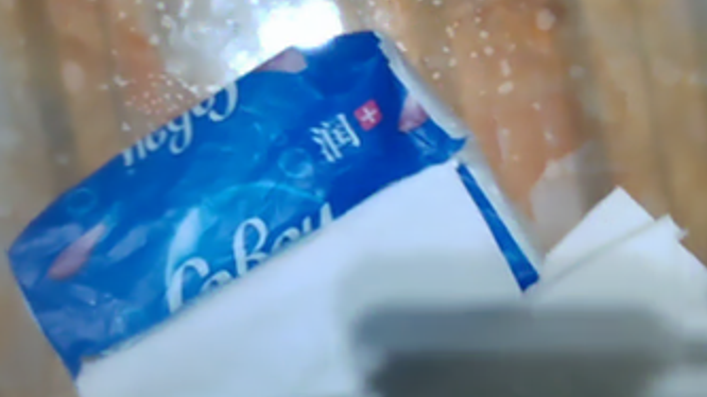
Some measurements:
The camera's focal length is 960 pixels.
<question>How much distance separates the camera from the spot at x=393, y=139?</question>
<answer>0.301 m</answer>
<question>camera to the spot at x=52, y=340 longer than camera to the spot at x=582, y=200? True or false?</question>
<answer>false</answer>
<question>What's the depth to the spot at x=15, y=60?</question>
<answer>0.337 m</answer>
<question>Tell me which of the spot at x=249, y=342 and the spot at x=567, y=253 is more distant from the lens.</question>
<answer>the spot at x=567, y=253</answer>
